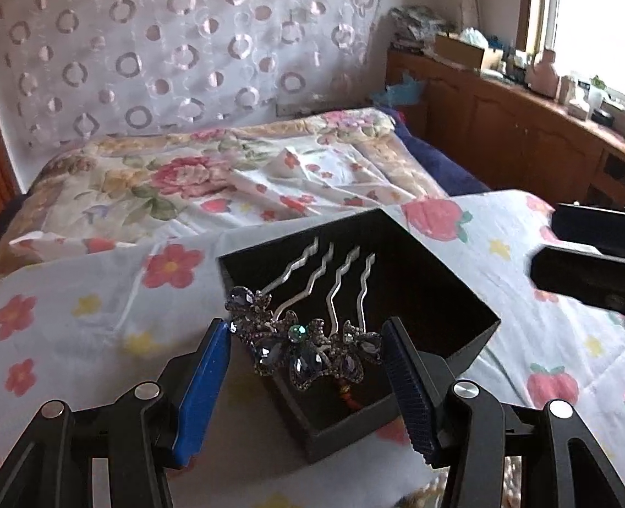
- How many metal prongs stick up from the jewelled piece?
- There are four metal prongs.
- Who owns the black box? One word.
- Unknown
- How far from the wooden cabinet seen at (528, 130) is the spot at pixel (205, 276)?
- 1448 mm.
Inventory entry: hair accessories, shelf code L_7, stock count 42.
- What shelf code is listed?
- Shelf code L_7
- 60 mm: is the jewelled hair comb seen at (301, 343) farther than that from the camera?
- Yes.
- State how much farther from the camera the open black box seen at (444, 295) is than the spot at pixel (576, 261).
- 113 mm.
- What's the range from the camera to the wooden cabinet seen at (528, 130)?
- 1159 mm.
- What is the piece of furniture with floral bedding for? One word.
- Sleeping
